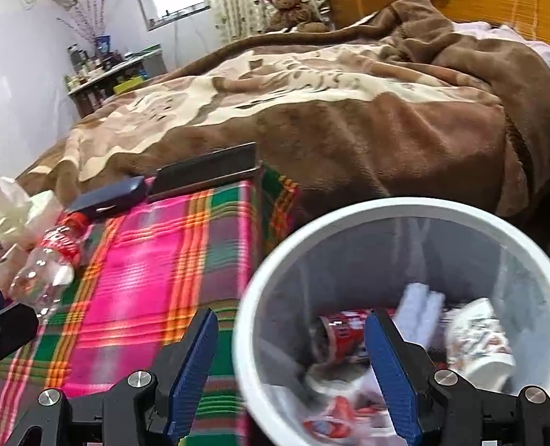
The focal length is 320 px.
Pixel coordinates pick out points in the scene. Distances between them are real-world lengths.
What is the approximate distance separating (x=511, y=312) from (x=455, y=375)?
0.675 feet

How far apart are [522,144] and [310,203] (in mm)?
449

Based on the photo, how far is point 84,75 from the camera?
6.679ft

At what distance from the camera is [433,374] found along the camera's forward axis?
2.81 inches

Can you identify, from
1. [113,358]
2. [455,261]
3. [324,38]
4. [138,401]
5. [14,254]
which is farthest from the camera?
[324,38]

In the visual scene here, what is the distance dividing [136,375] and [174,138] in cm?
61.2

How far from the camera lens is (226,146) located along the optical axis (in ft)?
1.922

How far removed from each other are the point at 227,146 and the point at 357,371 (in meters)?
0.456

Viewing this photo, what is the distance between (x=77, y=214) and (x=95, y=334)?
18.8 centimetres

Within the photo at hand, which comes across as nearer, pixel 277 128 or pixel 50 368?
pixel 50 368

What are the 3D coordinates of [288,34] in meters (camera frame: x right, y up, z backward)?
(0.056, 0.886, -1.333)

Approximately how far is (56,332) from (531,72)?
89.3 cm

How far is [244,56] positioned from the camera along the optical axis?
135.1cm

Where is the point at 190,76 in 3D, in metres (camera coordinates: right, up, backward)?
(-0.399, 0.685, -1.365)

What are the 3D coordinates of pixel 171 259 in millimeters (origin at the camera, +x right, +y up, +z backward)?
(-101, -35, -301)

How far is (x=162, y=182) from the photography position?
0.422 m

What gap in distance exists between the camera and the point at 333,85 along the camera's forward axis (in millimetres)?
721

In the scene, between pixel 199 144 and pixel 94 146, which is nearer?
pixel 199 144

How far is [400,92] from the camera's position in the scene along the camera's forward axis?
60.3 centimetres

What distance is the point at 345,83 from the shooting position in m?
0.683

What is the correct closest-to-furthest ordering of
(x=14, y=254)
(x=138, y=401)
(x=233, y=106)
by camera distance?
(x=138, y=401)
(x=14, y=254)
(x=233, y=106)

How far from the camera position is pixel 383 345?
9.4 cm

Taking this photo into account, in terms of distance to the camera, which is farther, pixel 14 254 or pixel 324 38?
pixel 324 38
